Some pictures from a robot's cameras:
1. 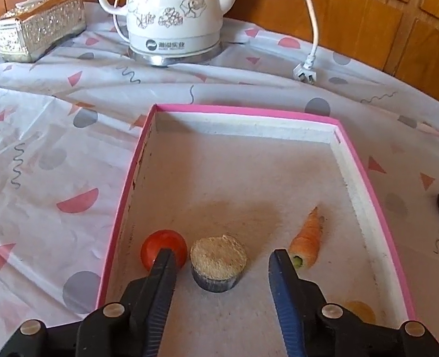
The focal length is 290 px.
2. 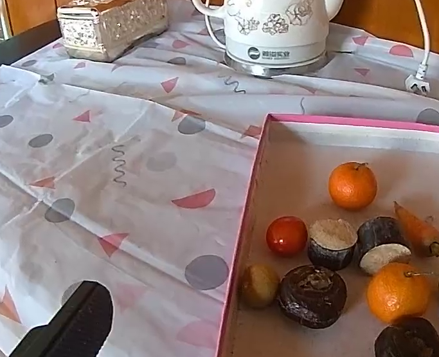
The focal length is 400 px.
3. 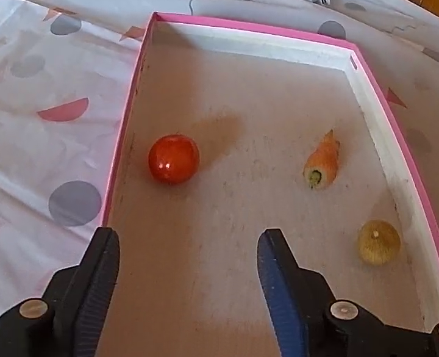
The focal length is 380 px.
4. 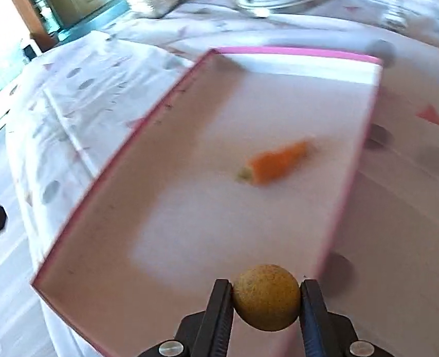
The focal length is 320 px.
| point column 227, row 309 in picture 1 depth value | 0.166 m |
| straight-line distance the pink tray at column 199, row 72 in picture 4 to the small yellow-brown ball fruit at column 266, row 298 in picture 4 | 0.282 m |
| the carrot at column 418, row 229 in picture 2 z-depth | 0.263 m |
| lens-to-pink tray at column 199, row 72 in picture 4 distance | 0.331 m |
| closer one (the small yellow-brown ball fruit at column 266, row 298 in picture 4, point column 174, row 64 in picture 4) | the small yellow-brown ball fruit at column 266, row 298 in picture 4 |
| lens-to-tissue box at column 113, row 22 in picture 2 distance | 0.587 m |
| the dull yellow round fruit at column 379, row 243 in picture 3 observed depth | 0.199 m |
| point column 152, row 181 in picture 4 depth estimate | 0.271 m |
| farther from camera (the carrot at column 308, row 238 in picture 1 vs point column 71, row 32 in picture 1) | point column 71, row 32 in picture 1 |
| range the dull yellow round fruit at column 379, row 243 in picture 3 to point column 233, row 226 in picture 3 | 0.085 m |
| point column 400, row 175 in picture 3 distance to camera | 0.242 m |
